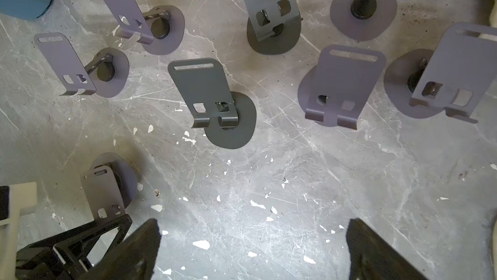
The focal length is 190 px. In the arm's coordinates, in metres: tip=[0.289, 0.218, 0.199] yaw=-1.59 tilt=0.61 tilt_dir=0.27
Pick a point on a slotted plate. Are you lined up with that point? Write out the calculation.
Slotted plate: pixel (53, 43)
Spot straight below the gripper: (276, 173)
Gap right in the image ≈ -0.297 m
Gap up in the image ≈ 0.165 m
Image right, in the arm's axes = (cos(yaw), sin(yaw)) = (cos(-1.59), sin(-1.59)) = (-0.019, -1.000)
Image up, in the arm's axes = (-sin(yaw), cos(yaw)) = (1.000, -0.019)
Move = gap right · image right + gap up · image up = -0.297 · (-0.019, -1.000) + 0.165 · (1.000, -0.019) = (0.171, 0.294) m
New position = tip + move = (0.289, 0.218) + (0.171, 0.294) = (0.460, 0.512) m
Distance to move = √(0.171² + 0.294²) = 0.340 m
Lined up (within 0.02 m)? 0.340 ≥ 0.02, so no
